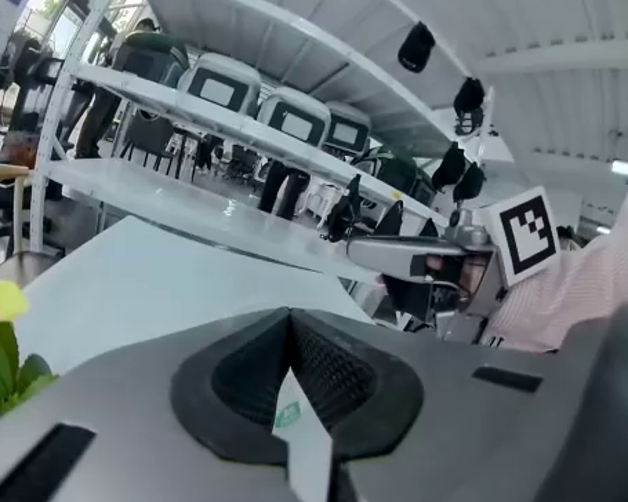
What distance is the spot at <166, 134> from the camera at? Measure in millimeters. Roughly 1349mm.
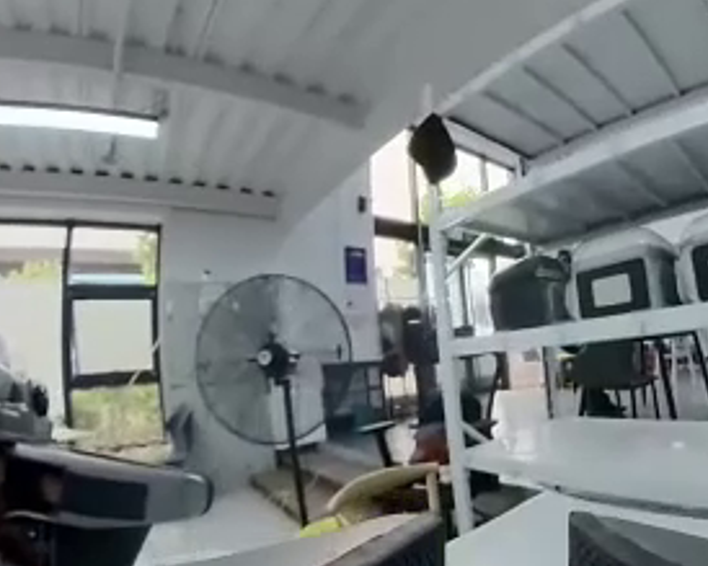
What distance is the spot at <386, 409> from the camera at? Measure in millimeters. Roughly 4508mm.
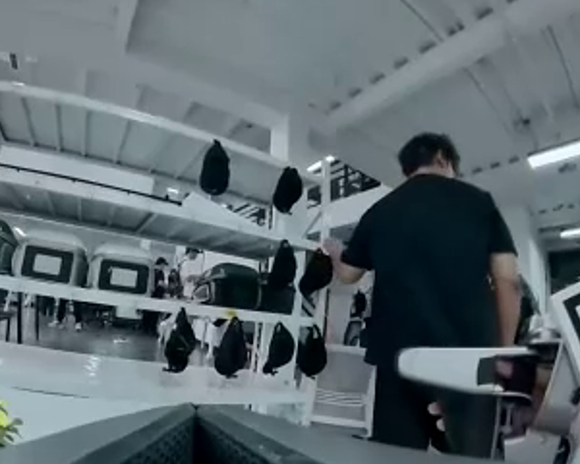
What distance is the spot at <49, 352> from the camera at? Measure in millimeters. Roughly 1079mm.
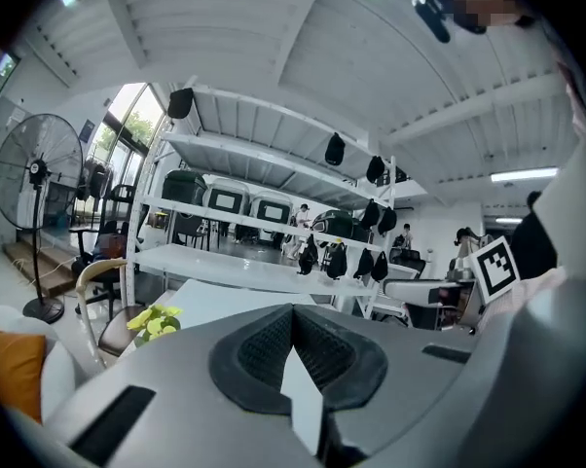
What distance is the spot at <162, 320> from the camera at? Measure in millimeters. Roughly 167mm.
